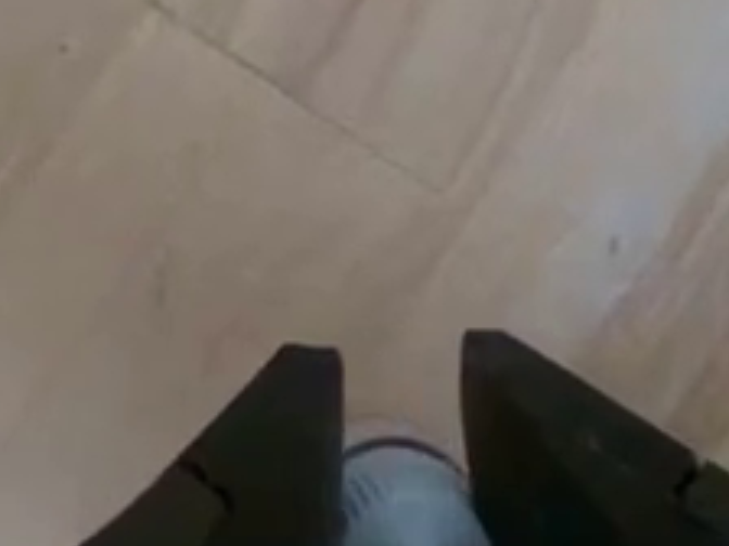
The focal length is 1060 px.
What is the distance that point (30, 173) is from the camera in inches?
4.71

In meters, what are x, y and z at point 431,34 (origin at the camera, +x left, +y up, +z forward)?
(-0.008, 0.029, 0.127)

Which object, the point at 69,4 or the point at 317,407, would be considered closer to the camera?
the point at 317,407

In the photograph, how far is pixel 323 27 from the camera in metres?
0.124

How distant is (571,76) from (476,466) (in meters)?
0.056

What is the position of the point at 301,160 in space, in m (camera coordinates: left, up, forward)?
(0.008, 0.014, 0.126)

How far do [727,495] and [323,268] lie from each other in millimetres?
65

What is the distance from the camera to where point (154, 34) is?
120 mm

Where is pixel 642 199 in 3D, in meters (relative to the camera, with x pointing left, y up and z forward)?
(-0.035, 0.010, 0.136)

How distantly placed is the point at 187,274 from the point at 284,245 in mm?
12

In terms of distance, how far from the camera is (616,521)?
6.9 cm

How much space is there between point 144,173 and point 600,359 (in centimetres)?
6.2

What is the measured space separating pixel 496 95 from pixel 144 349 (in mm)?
53

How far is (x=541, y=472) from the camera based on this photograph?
0.267ft

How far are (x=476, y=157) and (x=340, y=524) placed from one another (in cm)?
5.6

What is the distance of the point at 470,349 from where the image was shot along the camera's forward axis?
0.104 meters

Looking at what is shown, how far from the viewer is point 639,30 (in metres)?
0.133

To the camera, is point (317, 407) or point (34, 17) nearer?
point (317, 407)

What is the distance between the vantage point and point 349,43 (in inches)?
4.93

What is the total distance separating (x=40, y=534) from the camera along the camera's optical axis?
126 mm
